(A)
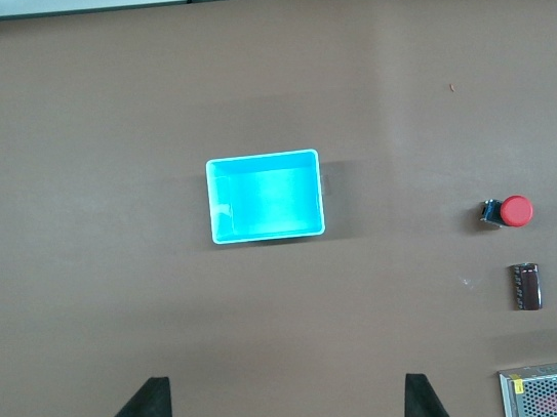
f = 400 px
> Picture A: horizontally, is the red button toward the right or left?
Right
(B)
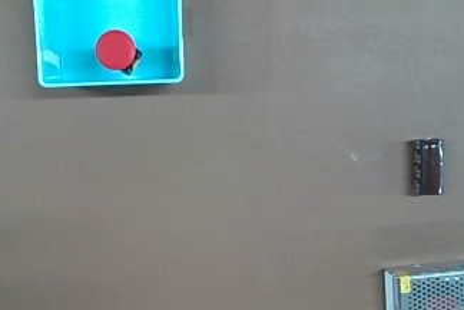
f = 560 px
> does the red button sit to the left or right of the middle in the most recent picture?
Left
